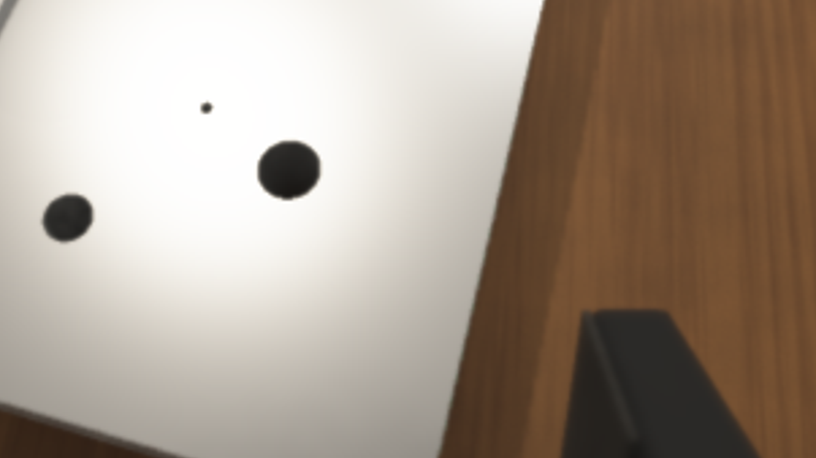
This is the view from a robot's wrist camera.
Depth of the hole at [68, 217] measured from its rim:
2.1 cm
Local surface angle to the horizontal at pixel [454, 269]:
0 degrees
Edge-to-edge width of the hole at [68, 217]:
1.3 cm
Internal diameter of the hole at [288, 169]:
1.6 cm
